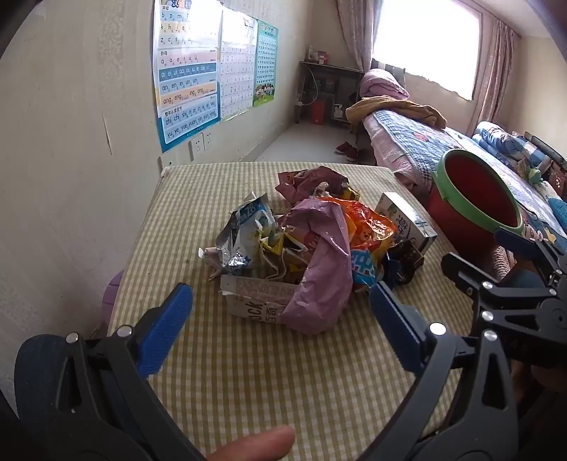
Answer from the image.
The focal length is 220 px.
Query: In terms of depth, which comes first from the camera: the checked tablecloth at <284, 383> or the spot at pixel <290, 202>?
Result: The checked tablecloth at <284, 383>.
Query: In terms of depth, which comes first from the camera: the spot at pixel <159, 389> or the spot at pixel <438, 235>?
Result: The spot at pixel <159, 389>.
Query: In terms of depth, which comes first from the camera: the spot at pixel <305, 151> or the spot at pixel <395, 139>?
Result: The spot at pixel <395, 139>.
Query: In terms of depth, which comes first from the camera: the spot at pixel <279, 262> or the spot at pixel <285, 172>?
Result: The spot at pixel <279, 262>.
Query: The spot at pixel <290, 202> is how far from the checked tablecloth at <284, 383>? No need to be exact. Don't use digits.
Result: Twenty-seven centimetres.
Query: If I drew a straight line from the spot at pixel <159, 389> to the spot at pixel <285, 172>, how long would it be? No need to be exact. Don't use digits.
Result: Thirty-six centimetres.
